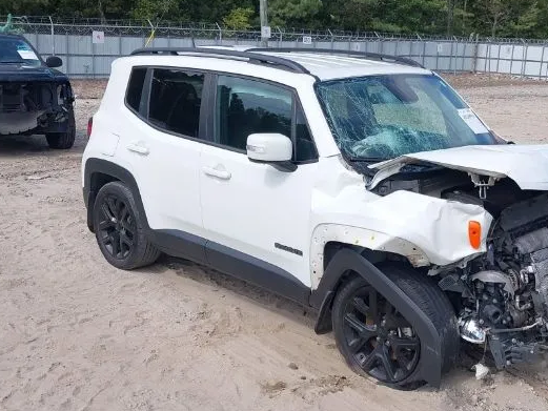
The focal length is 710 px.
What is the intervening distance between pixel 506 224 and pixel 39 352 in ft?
9.91

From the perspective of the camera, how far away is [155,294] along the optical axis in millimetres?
5678

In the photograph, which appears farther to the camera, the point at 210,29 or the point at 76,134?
the point at 210,29

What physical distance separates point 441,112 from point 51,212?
16.2 ft

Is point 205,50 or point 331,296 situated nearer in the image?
point 331,296

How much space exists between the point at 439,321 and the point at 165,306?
2.37 metres

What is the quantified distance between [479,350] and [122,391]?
2.17 metres

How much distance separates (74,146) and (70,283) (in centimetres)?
723

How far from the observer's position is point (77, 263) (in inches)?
255

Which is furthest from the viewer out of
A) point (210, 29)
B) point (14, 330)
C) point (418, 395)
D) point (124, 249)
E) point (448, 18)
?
point (448, 18)

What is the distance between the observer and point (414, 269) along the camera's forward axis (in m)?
4.04

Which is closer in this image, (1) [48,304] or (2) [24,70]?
(1) [48,304]

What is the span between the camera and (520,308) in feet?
12.7

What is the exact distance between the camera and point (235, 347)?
4742 mm

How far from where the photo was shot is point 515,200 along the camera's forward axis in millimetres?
4007

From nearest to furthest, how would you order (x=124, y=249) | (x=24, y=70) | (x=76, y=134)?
1. (x=124, y=249)
2. (x=24, y=70)
3. (x=76, y=134)

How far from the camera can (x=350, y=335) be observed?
4257mm

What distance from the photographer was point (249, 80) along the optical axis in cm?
489

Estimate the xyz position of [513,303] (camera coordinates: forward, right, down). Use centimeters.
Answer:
(388, 133, 54)

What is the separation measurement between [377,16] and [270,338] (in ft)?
170

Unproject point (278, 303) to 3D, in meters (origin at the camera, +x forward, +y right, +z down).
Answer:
(5.44, 0.04, 0.74)

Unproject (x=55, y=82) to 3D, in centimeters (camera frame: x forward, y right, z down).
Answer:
(1123, -333, -188)

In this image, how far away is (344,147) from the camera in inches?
168
